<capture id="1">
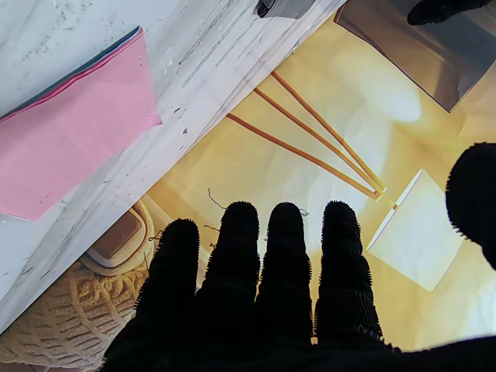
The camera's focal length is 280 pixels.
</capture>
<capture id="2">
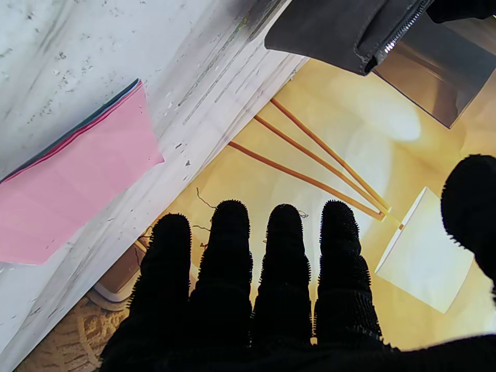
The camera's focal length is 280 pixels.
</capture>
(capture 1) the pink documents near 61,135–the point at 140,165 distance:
190 millimeters
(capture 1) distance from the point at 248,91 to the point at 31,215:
444 millimeters
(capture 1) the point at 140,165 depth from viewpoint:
421 millimeters
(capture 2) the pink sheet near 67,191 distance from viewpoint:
251 millimeters
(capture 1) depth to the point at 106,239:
526 millimeters
